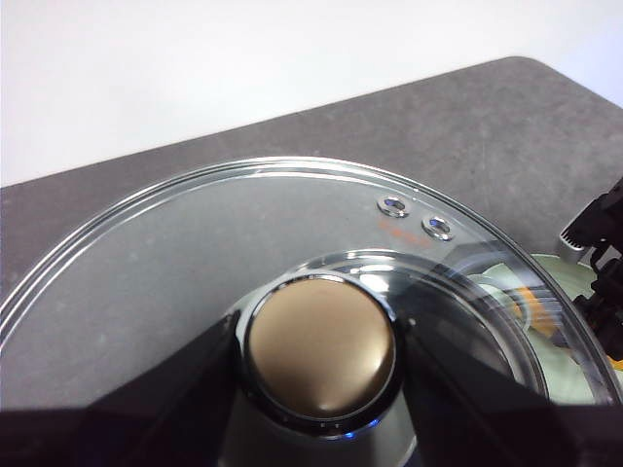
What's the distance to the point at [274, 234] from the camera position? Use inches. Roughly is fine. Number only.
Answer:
7
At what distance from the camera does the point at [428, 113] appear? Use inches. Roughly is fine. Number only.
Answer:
33
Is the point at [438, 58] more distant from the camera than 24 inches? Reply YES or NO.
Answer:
YES.
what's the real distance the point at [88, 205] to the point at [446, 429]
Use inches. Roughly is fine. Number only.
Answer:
27
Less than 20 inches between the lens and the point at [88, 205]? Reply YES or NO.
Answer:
NO.
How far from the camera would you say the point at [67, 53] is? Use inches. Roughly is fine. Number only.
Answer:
23
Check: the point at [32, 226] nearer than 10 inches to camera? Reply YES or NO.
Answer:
NO.
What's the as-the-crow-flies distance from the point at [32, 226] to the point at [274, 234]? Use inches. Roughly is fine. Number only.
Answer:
24
